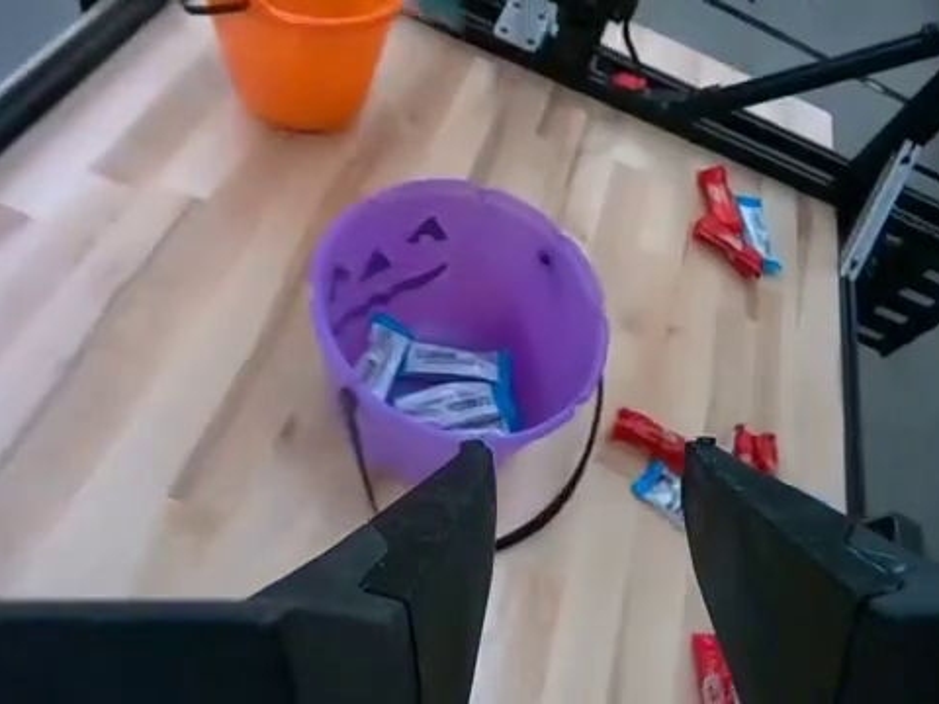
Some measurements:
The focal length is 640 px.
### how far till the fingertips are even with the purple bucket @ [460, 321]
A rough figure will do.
373mm.

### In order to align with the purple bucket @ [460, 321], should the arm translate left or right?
Left.

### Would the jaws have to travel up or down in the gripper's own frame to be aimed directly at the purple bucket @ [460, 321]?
Down.

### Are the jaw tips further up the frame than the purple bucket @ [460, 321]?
No.

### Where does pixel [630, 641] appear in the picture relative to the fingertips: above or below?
Below.

